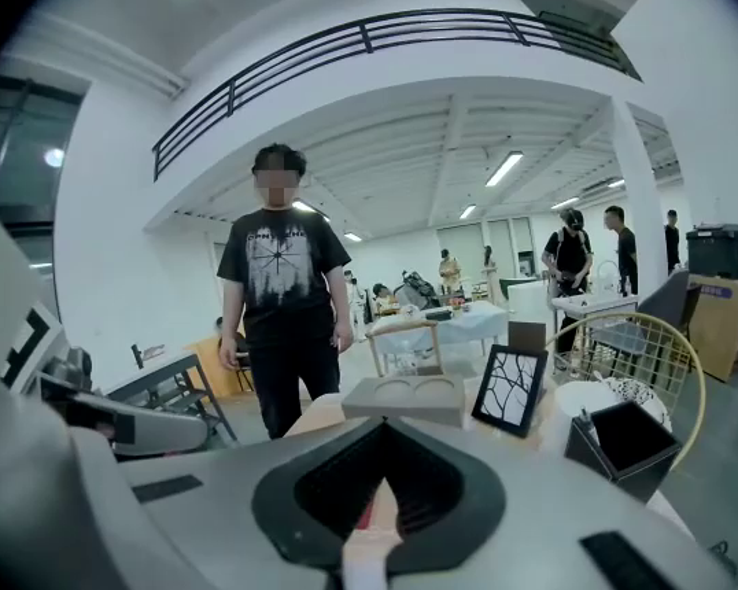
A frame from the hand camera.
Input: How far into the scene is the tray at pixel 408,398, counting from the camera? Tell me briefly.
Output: Approximately 1.2 ft.
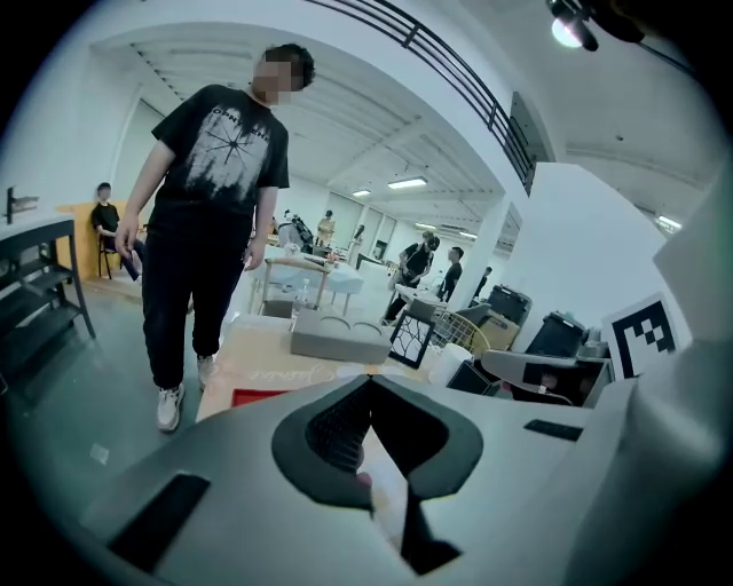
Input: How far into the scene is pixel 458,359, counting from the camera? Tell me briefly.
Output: Approximately 1.2 ft.
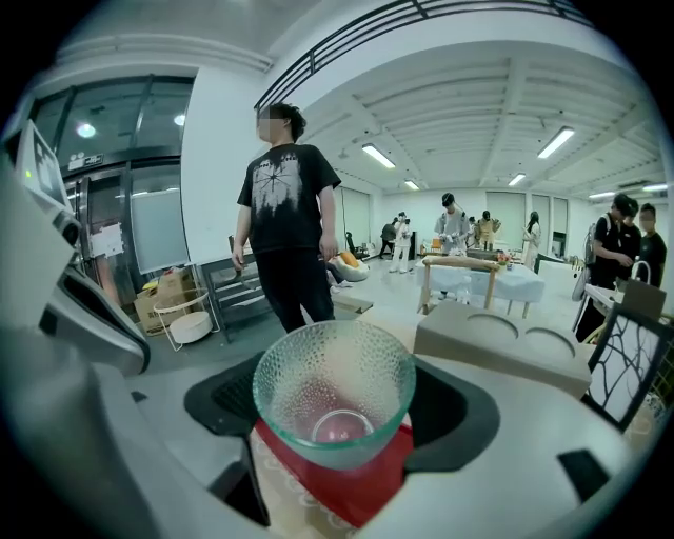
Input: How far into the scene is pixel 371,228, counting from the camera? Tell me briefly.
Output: Approximately 17.5 ft.
